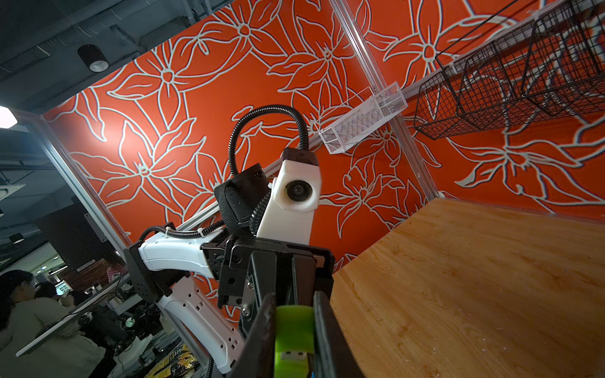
Tell me the depth offset from point x=249, y=264 to point x=357, y=261. In inches, please. No need to be exact. Format: JSON
=> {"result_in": 22}
Depth of point x=512, y=184 from the viewer? In inches, please. No need to be exact. Format: JSON
=> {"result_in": 22}
what is distance of point x=92, y=43 to the camera
In inches, please. No need to be exact. Format: JSON
=> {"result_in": 77}
Please tell me the depth of point x=486, y=182 as seen from the camera. In inches, please. No need to be exact. Format: JSON
=> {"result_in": 25}
Point x=484, y=326 is how far from the camera? In inches, please. No need to be exact. Format: JSON
=> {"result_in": 15}
Roughly how far is point x=401, y=39 from point x=484, y=326 in the actual scene? In inches, please. No need to be exact. Format: JSON
=> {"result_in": 27}
Camera-to-point x=401, y=39 range? In inches, please. No need to be exact. Format: JSON
=> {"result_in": 24}
